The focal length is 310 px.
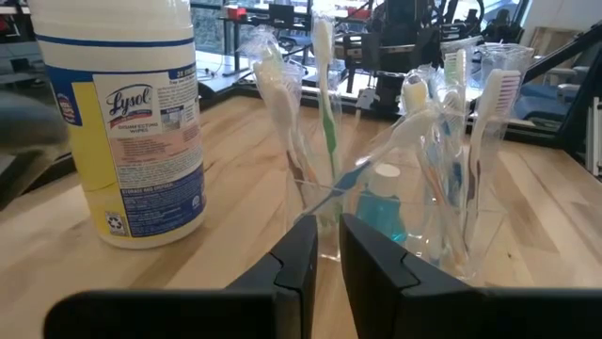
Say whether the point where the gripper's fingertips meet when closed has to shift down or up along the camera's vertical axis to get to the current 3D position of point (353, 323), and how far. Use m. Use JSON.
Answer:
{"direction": "down", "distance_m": 0.098}

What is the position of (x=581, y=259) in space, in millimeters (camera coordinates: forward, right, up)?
(320, 296, -92)

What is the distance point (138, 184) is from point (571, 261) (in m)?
0.430

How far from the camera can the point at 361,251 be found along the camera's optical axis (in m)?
0.078

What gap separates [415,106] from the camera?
8.43 inches

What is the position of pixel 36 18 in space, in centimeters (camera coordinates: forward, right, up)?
(19.1, -16.9, 9.8)

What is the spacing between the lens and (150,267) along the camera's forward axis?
26.7 centimetres

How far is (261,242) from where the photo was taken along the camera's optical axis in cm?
30.7

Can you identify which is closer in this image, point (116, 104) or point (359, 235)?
point (359, 235)

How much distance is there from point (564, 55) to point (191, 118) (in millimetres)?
656

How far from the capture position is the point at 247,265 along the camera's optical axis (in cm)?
27.9

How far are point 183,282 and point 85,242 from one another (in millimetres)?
114

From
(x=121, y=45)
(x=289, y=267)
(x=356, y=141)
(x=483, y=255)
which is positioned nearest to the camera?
(x=289, y=267)

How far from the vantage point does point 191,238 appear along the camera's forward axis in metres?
0.303

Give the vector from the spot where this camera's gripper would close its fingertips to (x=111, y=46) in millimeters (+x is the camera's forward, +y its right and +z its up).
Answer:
(90, -137, 102)

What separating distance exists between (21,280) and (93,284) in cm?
5.8

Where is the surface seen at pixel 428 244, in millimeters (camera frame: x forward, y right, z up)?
(298, 123, -70)

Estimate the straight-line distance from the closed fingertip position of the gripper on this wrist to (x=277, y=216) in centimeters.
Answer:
24.3

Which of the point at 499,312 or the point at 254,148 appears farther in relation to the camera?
the point at 254,148

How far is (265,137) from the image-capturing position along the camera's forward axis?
543 mm

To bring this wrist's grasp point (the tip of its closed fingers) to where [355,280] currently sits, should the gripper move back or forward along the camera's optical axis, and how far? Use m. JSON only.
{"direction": "back", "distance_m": 0.024}

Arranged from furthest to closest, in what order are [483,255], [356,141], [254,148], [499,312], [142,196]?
[356,141] > [254,148] > [483,255] > [142,196] > [499,312]

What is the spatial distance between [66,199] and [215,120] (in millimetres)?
307

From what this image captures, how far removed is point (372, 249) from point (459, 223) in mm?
230

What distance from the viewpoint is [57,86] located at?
0.208 m

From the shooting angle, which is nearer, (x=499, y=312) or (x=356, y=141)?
(x=499, y=312)

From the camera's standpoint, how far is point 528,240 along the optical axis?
0.342 metres
